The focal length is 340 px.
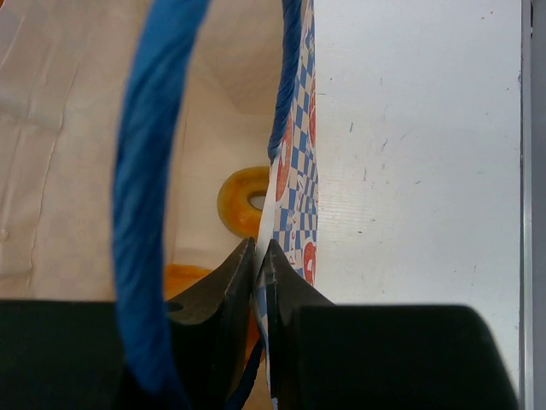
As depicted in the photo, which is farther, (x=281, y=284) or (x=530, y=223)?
(x=530, y=223)

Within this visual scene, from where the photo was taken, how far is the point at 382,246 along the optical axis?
393 millimetres

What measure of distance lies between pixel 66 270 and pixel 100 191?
10.1 centimetres

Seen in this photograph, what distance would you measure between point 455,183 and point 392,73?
154mm

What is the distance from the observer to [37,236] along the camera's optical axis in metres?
0.393

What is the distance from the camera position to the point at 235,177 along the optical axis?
0.381 metres

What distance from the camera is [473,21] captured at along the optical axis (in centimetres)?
41.2

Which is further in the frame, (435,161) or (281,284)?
(435,161)

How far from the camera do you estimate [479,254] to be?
1.287ft

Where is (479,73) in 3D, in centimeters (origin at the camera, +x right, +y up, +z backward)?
(25.4, 16.8, -40.7)

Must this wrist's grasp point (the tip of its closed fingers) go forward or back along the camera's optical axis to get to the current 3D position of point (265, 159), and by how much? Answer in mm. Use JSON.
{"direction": "forward", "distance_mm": 248}

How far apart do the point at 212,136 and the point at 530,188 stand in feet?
1.270

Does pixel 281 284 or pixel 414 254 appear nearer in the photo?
pixel 281 284

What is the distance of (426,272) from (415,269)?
1.3cm

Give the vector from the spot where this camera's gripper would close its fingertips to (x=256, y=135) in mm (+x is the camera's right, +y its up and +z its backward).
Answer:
(-14, 106, -249)

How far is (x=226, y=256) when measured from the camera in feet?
0.391

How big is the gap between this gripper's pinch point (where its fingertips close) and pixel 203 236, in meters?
0.253

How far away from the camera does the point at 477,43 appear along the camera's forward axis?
1.345 feet

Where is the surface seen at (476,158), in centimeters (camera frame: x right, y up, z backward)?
(24.5, 6.2, -40.0)

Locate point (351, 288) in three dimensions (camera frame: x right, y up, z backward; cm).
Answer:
(9.1, -9.1, -39.0)

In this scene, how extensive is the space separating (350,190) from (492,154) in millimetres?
180

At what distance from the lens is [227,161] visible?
39.7 cm

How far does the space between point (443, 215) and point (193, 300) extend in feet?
1.263

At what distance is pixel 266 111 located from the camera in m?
0.400

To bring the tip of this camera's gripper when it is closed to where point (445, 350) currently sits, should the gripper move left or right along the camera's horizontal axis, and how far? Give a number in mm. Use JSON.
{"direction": "right", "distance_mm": 23}
